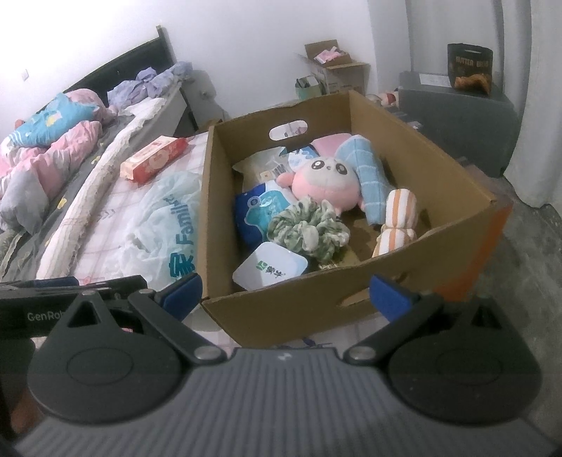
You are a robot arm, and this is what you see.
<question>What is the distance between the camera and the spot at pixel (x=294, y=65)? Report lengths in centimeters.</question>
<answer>Roughly 183.0 cm.</answer>
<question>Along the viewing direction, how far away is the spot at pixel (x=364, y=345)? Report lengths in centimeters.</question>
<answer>Roughly 6.0 cm.</answer>
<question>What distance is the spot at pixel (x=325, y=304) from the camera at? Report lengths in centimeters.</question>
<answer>Roughly 24.7 cm.</answer>
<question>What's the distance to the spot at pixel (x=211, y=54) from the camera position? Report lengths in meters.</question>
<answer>Roughly 1.678 m.</answer>
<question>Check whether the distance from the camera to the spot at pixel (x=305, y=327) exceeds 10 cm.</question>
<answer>Yep.</answer>
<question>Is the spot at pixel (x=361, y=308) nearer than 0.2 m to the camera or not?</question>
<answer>Nope.</answer>
